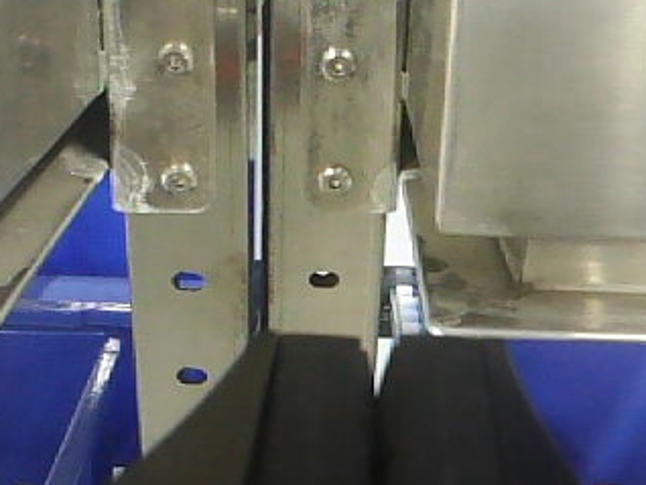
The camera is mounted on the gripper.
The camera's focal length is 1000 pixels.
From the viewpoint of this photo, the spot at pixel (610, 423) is 36in away.
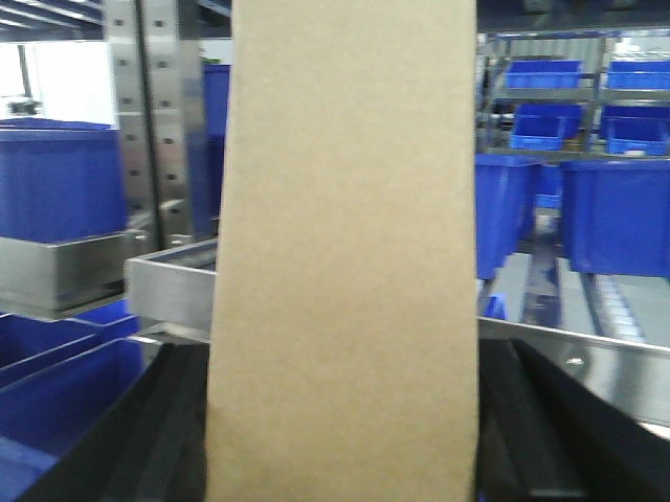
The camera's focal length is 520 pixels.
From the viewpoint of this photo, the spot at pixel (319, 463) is 4in away.
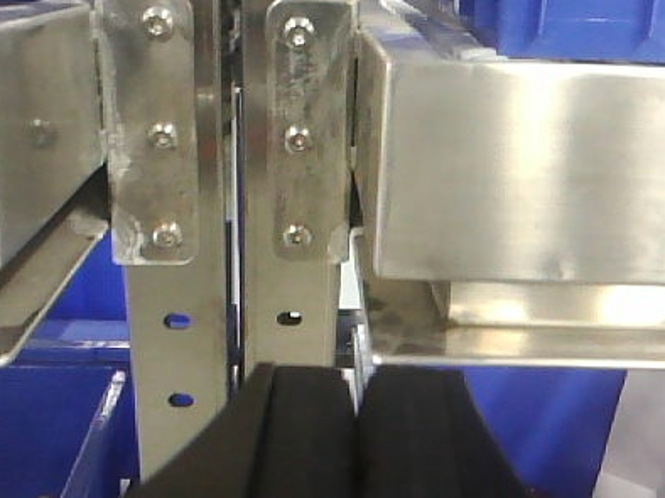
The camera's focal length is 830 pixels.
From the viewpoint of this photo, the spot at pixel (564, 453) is 36in away.
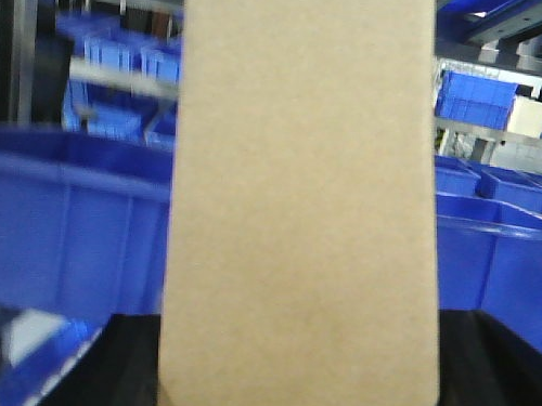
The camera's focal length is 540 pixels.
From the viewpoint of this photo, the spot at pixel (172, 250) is 4in away.
